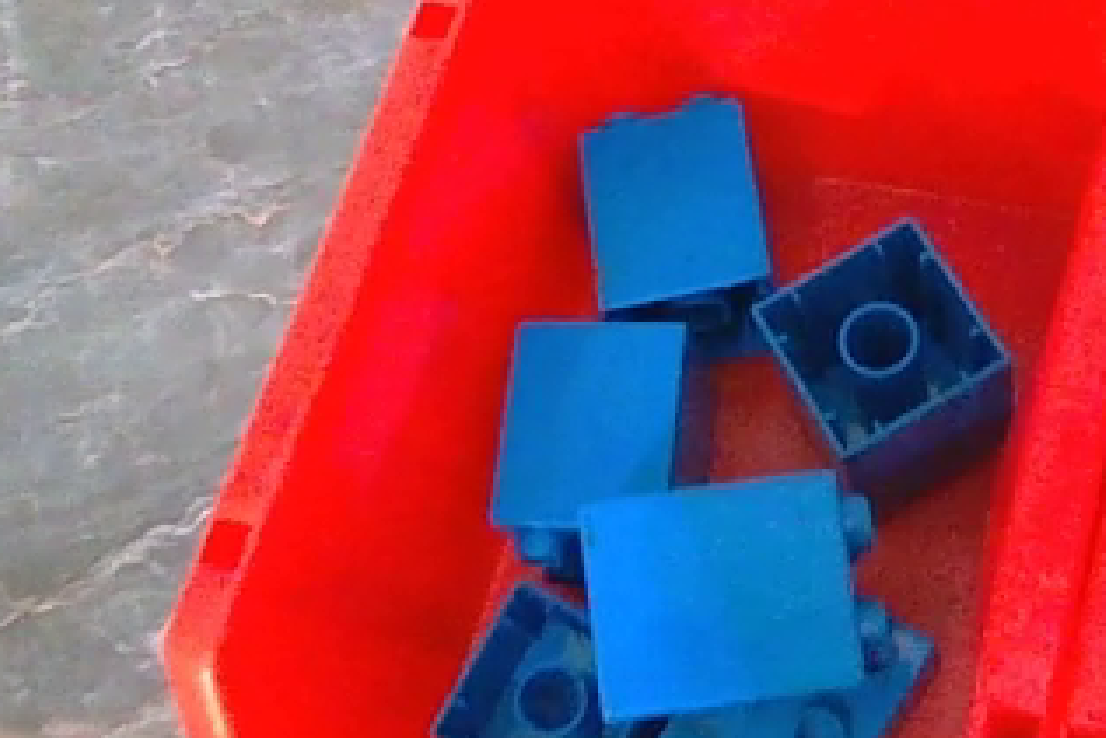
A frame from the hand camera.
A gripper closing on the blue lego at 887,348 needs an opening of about 3.4 centimeters.
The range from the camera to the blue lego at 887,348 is 23.2 centimeters.
